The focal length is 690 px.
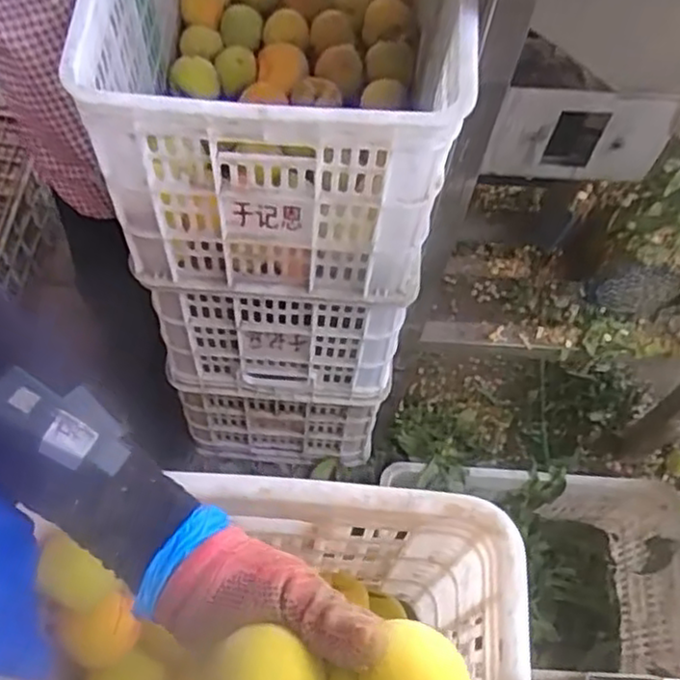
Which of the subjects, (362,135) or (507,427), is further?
(507,427)

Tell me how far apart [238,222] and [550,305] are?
1176 mm

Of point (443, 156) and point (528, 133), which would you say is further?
point (528, 133)

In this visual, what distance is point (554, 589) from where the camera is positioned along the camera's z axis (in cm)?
128.4

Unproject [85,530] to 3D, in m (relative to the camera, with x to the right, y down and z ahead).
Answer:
(-0.135, 0.101, 0.346)

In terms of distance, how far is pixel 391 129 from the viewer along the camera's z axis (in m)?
0.621

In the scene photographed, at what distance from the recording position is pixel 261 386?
41.68 inches

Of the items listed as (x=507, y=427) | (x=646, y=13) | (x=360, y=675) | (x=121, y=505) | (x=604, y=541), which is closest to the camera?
(x=360, y=675)

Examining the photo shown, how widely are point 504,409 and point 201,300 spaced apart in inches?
35.07

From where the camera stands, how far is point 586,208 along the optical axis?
1.111 m

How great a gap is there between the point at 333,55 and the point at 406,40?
3.50 inches

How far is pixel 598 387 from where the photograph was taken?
1.611 m

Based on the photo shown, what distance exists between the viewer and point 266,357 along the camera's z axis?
0.990 m

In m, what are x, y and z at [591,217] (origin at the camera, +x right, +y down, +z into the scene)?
(0.367, -0.165, 1.109)

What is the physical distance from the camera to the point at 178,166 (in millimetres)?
678

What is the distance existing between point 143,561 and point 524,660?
23.7 cm

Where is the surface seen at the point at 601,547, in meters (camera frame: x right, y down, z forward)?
(0.531, 0.432, 1.400)

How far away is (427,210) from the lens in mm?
721

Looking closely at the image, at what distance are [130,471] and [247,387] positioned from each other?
0.719m

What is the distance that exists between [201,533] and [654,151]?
71.2 cm

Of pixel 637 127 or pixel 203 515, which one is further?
pixel 637 127

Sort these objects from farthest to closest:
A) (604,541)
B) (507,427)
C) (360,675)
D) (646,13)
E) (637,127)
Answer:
(507,427) → (604,541) → (637,127) → (646,13) → (360,675)

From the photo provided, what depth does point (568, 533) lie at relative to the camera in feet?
4.743
